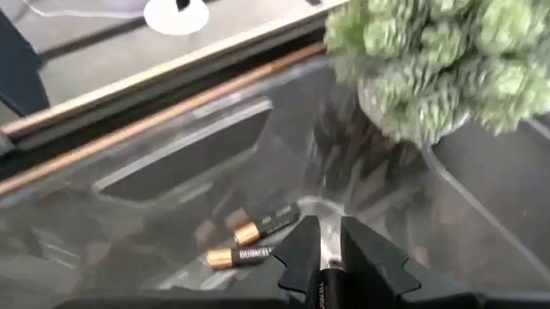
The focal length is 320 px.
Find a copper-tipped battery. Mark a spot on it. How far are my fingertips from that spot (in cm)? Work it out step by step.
Where the fingertips would meet: pixel (329, 233), depth ≈ 11.0 cm
Copper-tipped battery: pixel (279, 219), depth ≈ 20.9 cm
Forward = object depth − fingertip depth = 20.9 − 11.0 = 9.9 cm
Right of the fingertips ≈ -2.4 cm
Down from the fingertips ≈ 0.8 cm
Distance = √(forward² + right² + down²) = √(9.9² + (-2.4)² + 0.8²) = 10.2 cm
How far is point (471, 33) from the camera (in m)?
0.148
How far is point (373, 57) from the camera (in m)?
0.163
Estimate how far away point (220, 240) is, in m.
0.198
